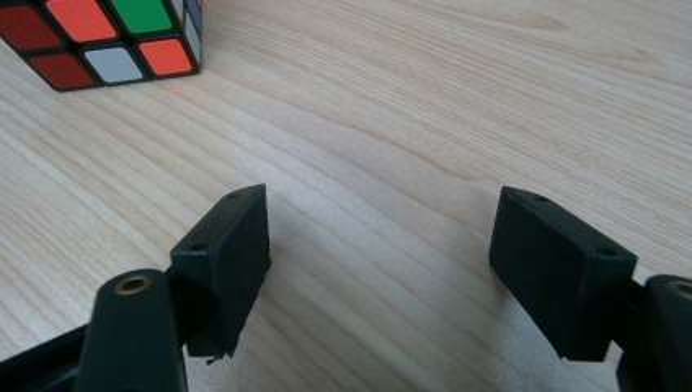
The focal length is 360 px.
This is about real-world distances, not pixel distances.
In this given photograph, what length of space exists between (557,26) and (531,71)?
3.3cm

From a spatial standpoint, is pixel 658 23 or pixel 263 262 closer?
pixel 263 262

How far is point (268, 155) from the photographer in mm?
123

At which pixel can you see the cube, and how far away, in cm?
[105,41], 12.0 cm

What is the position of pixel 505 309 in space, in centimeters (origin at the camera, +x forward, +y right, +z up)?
(9.8, 4.4, -3.2)

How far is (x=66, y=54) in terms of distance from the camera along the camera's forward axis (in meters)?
0.122

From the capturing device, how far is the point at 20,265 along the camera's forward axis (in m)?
0.105

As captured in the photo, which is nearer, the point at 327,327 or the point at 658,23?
the point at 327,327

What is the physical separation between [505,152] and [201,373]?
115 millimetres

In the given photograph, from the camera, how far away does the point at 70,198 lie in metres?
0.115

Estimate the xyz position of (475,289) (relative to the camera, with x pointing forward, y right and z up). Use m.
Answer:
(0.101, 0.037, -0.027)

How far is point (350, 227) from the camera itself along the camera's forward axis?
0.361 feet

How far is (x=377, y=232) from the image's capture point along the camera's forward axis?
0.359 feet

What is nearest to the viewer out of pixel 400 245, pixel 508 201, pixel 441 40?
pixel 508 201

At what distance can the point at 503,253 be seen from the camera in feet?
0.285

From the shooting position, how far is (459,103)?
13.4 cm

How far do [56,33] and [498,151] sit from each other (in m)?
0.153

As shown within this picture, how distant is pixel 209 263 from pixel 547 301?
66 millimetres
